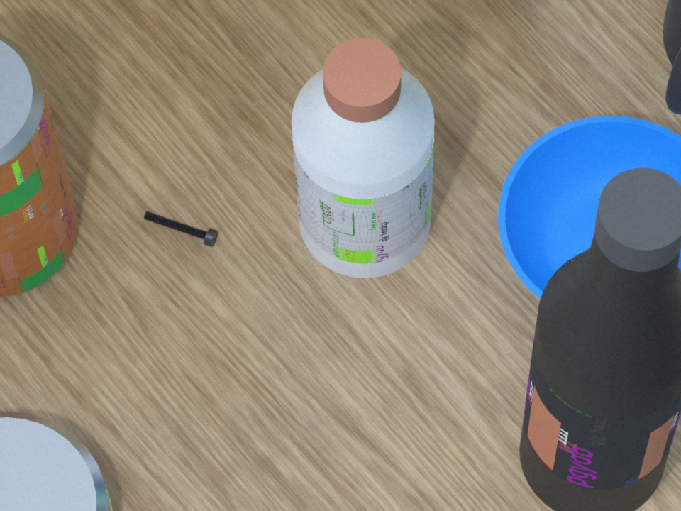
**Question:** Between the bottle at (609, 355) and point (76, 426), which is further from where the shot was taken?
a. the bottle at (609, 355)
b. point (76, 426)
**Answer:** b. point (76, 426)

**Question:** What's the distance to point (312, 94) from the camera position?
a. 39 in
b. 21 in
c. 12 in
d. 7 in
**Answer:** a. 39 in

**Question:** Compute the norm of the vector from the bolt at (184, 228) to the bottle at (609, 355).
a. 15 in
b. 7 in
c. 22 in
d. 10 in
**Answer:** d. 10 in

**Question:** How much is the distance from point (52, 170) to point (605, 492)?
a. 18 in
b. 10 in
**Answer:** b. 10 in

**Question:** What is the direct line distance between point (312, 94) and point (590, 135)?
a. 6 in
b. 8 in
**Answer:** a. 6 in

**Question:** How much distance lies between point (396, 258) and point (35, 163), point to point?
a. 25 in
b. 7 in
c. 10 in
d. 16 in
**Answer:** b. 7 in

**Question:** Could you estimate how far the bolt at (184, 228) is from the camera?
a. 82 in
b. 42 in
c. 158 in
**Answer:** b. 42 in

